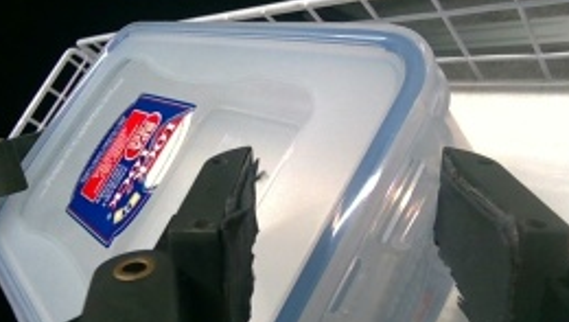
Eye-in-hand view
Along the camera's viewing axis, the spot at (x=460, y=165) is 9 centimetres out.
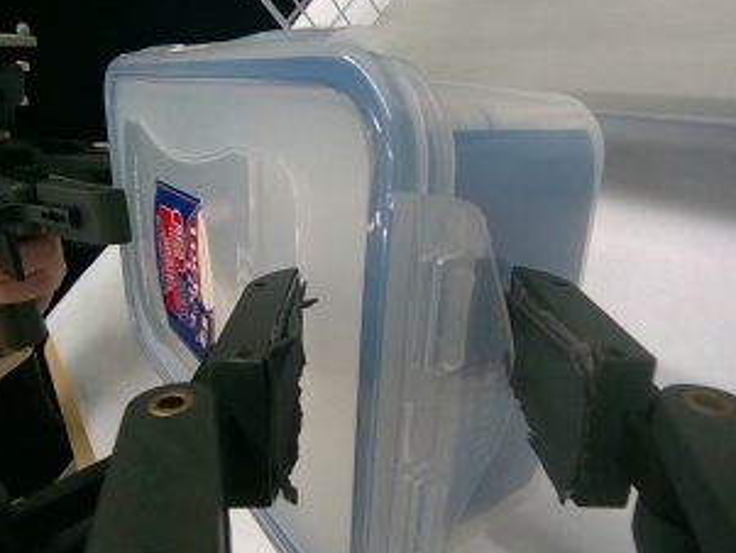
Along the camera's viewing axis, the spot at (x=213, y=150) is 17 centimetres out.
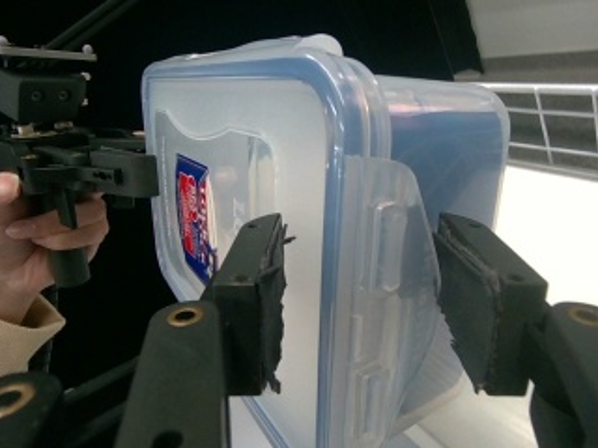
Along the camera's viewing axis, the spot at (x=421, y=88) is 10 centimetres out.
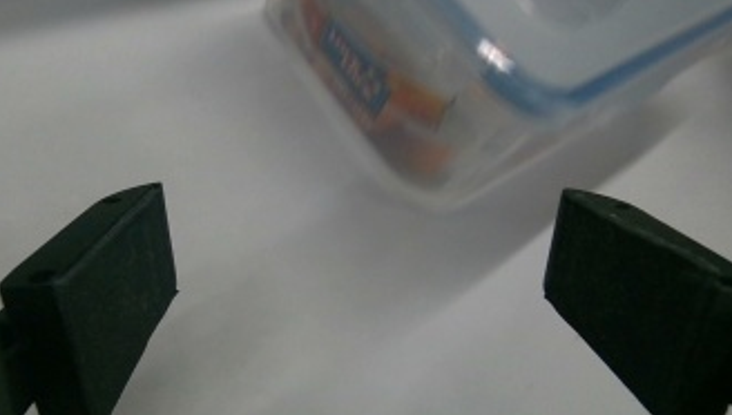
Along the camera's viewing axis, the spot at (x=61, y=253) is 7 centimetres out.
